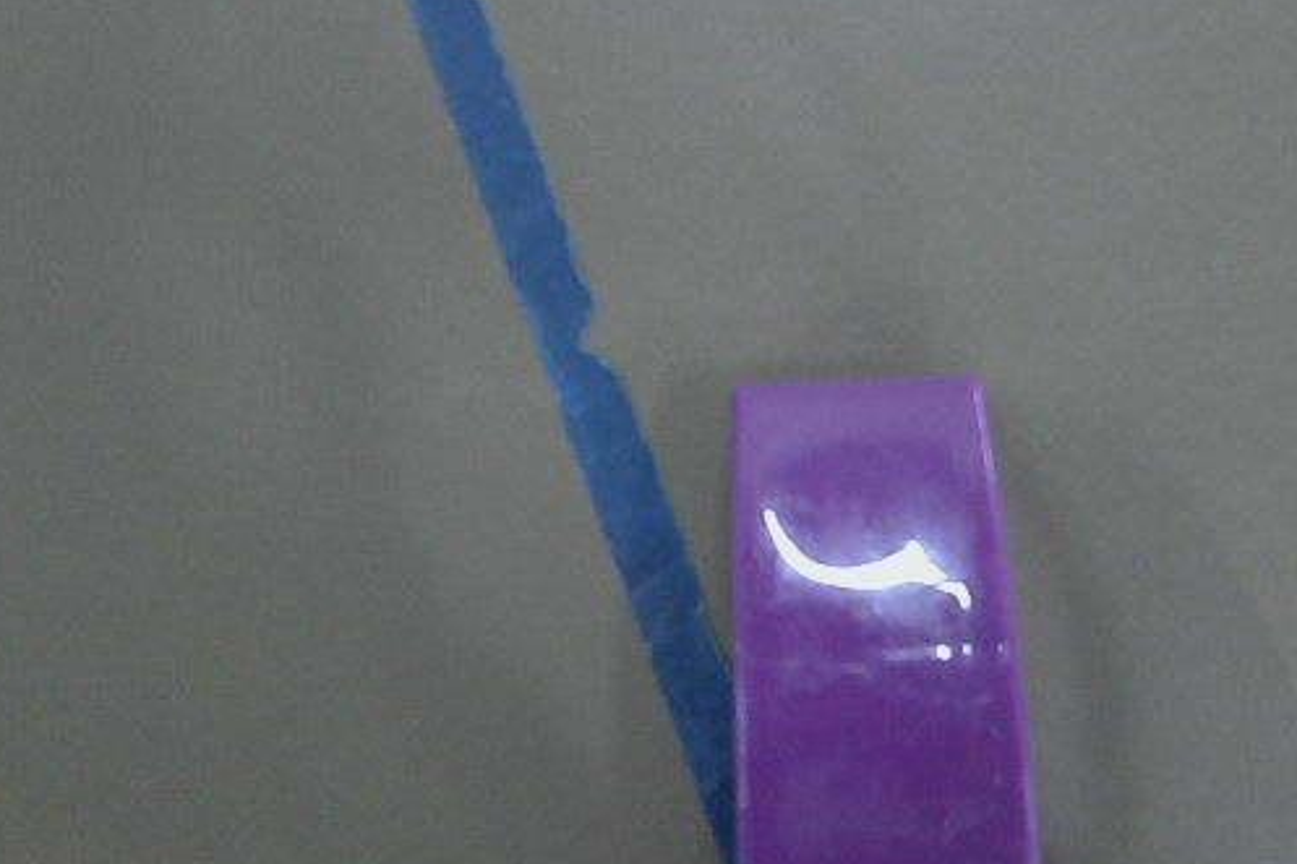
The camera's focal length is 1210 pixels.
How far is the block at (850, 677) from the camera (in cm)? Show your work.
Real size ≈ 3.2 cm
Endpoints: (737, 680), (1019, 673)
Size in pixels = √((1019 - 737)² + (680 - 673)²) = 282 px
Distance from the camera = focal length · real size / size in pixels = 1210 · 3.2 / 282 = 13.7 cm
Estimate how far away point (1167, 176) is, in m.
0.17
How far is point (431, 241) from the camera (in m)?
0.17
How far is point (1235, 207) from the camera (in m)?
0.17
